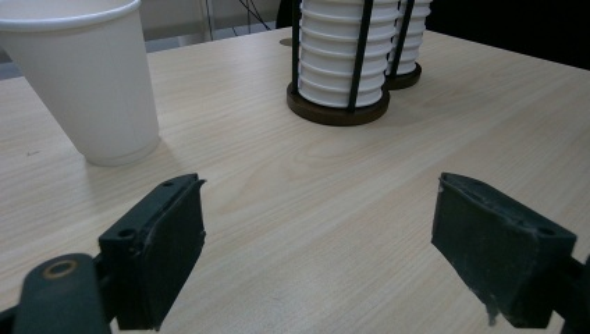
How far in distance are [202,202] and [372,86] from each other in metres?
0.180

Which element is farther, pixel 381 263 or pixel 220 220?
pixel 220 220

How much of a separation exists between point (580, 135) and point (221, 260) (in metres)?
0.339

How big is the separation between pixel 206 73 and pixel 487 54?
42.0 centimetres

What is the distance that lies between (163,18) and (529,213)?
5.710ft

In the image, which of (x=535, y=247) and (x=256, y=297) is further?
(x=256, y=297)

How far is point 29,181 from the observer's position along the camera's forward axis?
217mm

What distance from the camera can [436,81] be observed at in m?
0.374

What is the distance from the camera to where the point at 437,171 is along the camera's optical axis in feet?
0.769

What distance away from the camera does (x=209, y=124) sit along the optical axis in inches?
11.18

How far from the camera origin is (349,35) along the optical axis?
241 mm

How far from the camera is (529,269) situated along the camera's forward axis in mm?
62

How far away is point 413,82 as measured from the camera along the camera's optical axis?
0.357 meters

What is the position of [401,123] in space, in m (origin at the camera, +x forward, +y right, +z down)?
(0.292, 0.103, -0.043)

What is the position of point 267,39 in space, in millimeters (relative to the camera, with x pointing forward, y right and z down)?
(500, -45, -212)

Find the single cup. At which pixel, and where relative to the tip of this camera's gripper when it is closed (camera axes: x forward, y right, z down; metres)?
(85, 84), offset (0.073, -0.140, -0.059)

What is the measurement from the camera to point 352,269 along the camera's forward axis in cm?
16.6

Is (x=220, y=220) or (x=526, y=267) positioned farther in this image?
(x=220, y=220)
